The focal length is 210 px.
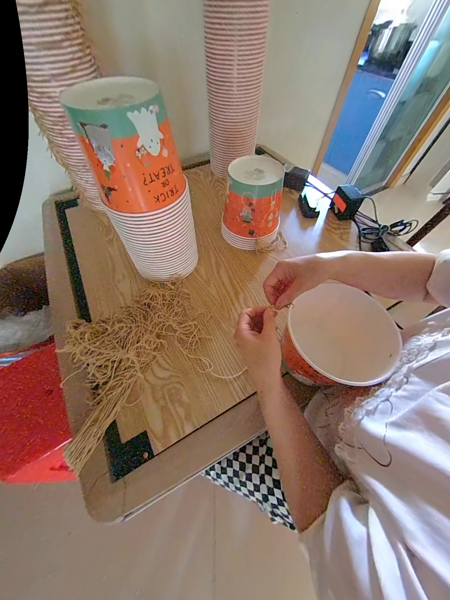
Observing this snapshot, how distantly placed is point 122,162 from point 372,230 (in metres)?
0.65

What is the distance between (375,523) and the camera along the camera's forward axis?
0.552ft

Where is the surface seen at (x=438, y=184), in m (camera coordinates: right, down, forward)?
(1.933, -1.042, 1.859)

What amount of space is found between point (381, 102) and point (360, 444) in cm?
237.8

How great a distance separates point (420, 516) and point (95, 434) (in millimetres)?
409

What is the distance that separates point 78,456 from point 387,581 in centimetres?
39.5

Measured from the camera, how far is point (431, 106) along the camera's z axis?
152.2cm

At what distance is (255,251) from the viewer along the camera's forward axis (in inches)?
22.03

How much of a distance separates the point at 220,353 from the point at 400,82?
2177mm

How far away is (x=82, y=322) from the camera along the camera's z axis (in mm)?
439

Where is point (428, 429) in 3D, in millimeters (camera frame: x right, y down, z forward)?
(182, 115, 184)

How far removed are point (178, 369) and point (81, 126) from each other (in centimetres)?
39.3

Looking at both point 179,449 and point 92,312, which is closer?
point 179,449

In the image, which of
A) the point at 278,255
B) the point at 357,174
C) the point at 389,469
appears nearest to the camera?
the point at 389,469

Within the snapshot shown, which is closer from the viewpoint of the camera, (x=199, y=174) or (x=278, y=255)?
(x=278, y=255)

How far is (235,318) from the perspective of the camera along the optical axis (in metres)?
0.46

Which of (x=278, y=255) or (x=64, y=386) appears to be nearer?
(x=64, y=386)

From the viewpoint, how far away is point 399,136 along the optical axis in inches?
65.43

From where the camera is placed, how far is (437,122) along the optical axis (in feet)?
5.35

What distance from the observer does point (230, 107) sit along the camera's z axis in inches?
30.60

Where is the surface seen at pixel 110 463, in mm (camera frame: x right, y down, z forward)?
(-181, 259, 326)

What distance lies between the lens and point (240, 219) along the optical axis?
50.4cm

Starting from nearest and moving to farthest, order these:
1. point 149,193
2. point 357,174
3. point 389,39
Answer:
point 149,193
point 389,39
point 357,174
